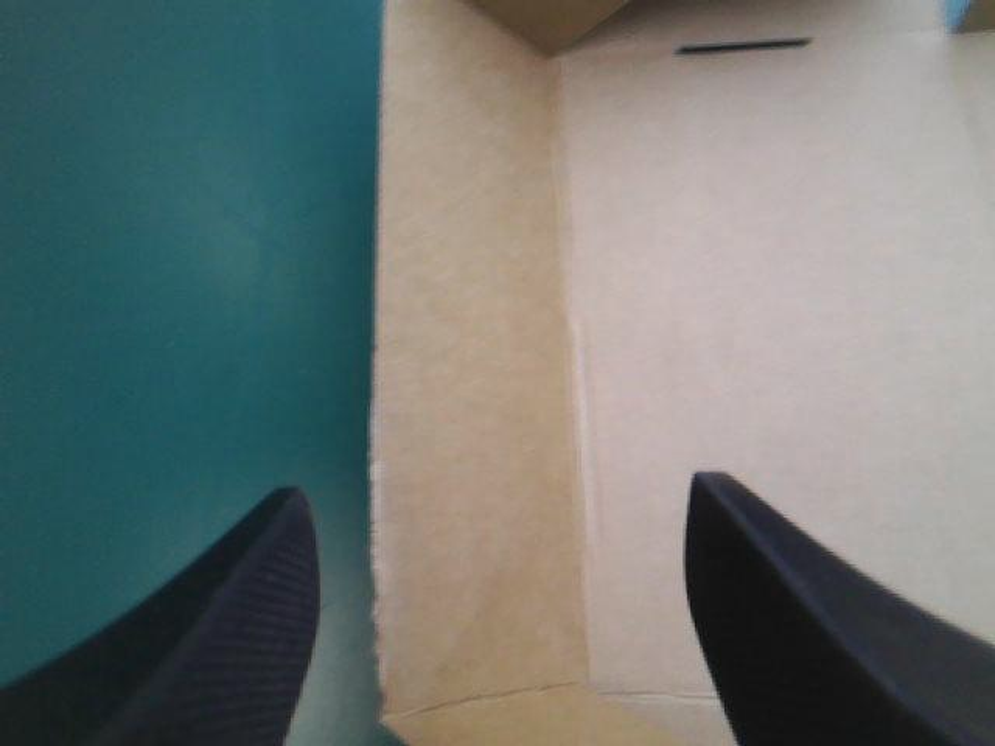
[INFO] fingertip distance (the box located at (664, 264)): 9.1 inches
